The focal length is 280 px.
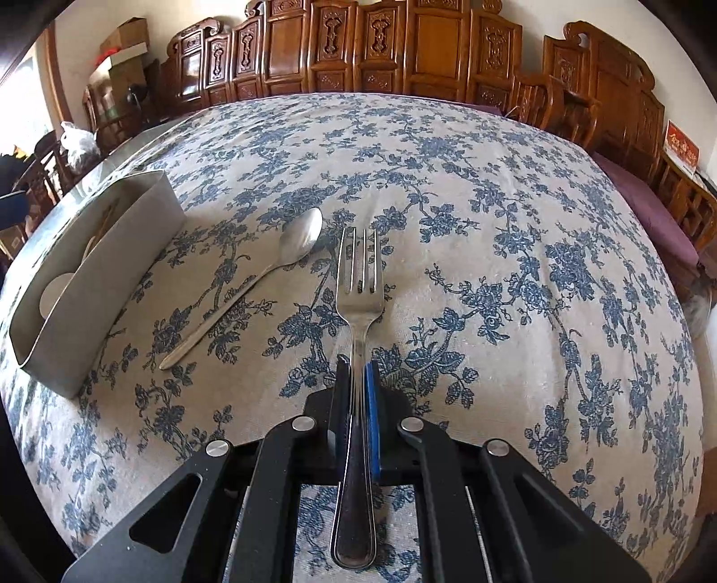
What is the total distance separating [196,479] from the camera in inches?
2.07

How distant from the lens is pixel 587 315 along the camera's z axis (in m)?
0.14

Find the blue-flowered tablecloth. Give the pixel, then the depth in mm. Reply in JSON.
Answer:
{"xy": [493, 224], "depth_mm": 197}

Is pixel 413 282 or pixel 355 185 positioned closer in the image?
pixel 413 282

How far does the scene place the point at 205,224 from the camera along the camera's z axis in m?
0.21

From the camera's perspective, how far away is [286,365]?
134 millimetres

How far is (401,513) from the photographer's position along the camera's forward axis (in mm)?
92

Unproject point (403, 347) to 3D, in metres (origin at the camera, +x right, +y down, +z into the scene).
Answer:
(0.024, 0.023, 0.139)

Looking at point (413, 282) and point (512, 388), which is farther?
point (413, 282)

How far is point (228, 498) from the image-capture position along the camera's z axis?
53 millimetres

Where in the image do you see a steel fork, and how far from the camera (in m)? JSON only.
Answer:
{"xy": [358, 287], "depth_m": 0.158}

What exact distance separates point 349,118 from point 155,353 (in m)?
0.41

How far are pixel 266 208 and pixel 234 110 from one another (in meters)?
0.52

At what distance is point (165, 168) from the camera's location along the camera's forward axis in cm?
31.7

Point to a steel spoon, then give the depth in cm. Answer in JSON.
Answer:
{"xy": [251, 282], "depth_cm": 16.5}

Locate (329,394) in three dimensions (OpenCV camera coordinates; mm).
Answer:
(-10, 34, 99)

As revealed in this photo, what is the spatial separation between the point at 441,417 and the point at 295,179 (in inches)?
9.26

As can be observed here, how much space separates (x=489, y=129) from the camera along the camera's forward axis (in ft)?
1.16

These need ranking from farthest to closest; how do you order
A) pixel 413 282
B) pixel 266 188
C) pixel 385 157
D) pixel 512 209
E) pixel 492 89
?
pixel 492 89
pixel 385 157
pixel 266 188
pixel 512 209
pixel 413 282

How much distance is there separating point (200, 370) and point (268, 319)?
0.05m

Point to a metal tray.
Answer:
(102,278)
